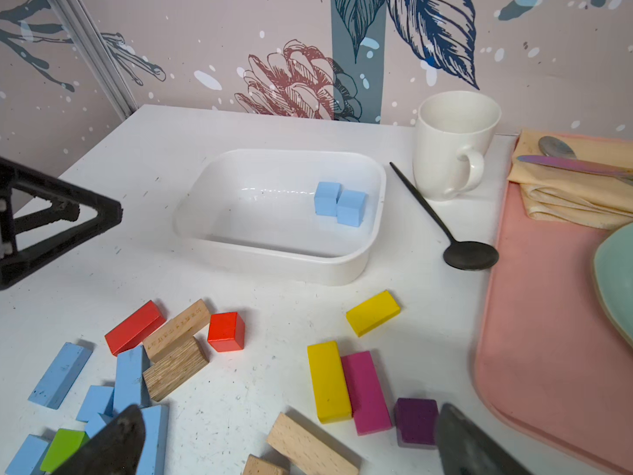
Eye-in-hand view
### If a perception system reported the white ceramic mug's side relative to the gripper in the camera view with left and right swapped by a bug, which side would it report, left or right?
Left.

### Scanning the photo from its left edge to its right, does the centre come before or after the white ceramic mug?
Before.

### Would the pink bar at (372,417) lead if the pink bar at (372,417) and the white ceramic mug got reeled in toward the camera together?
Yes.

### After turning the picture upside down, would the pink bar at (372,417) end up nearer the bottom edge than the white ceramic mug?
No.

